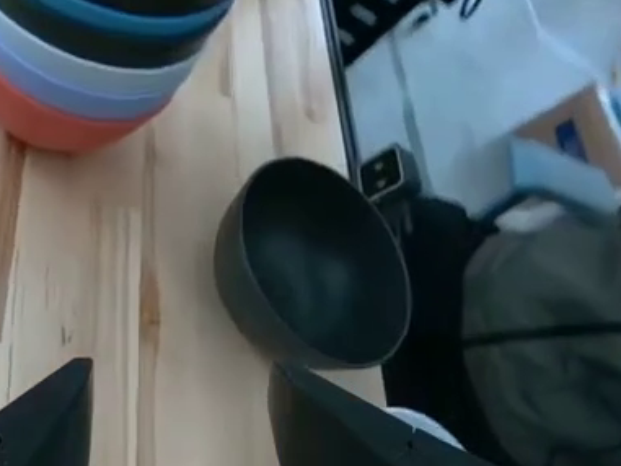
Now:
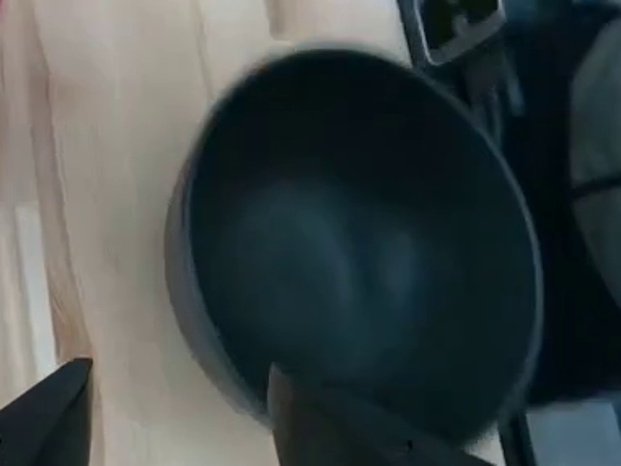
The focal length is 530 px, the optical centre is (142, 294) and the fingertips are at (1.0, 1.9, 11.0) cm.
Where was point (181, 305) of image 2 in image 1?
[225, 283]
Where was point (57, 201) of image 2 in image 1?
[152, 213]
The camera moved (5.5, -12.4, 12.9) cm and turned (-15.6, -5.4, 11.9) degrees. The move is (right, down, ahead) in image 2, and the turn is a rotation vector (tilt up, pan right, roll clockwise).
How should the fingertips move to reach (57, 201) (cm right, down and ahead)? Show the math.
Same point in image 1: (152, 213)
Lens distortion: small
Corrected for the turn = (152, 213) rotated by (15.6, 5.4, -11.9) degrees = (171, 49)
Shift in y = 49 - 201 = -152 px
Pixels from centre = 49 - 294 = -245 px
Depth = (focal length · move down - pixels from centre · move ahead) / shift = (530 · (-12.4) - (-245) · 12.9) / (-152) = (-6572 - (-3160.5)) / (-152) = -3411.5 / (-152) = 22.4 cm
Right of the camera = (x - centre x) · depth / focal length = (57 - 142) · 22.4 / 530 = -3.6 cm
Down from the camera = (y - centre y) · depth / focal length = (201 - 294) · 22.4 / 530 = -3.9 cm
Offset = (right, down, depth) - fingertips = (-3.6, -3.9, 22.4) - (1.0, 1.9, 11.0) = (-4.6, -5.8, 11.4) cm
If I closed now, would that point be between the fingertips? no
